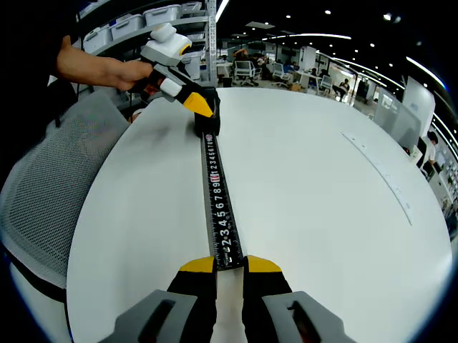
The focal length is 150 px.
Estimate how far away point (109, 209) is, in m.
0.15
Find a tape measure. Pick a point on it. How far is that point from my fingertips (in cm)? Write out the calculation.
Where the fingertips would meet: at (235, 251), depth ≈ 12.5 cm
Tape measure: at (227, 253), depth ≈ 11.2 cm
Ahead = object depth − fingertip depth = 11.2 − 12.5 = -1.3 cm
Right of the fingertips ≈ -0.7 cm
Down from the fingertips ≈ -0.5 cm
Straight-line distance = √(ahead² + right² + down²) = √((-1.3)² + (-0.7)² + (-0.5)²) = 1.6 cm
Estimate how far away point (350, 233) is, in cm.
13.3
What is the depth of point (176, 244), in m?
0.13
